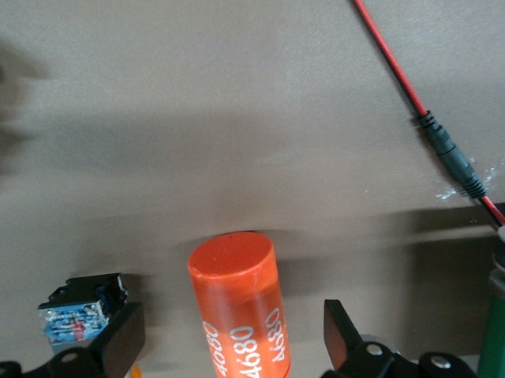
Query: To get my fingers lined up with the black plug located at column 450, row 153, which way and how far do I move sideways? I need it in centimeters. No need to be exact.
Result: Right by 12 cm
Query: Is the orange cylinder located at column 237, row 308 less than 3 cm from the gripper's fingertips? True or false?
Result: True
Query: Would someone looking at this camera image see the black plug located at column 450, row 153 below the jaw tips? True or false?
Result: False
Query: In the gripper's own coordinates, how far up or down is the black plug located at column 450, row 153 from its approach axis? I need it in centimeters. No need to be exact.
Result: Up by 8 cm
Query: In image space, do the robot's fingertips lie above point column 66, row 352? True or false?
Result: True
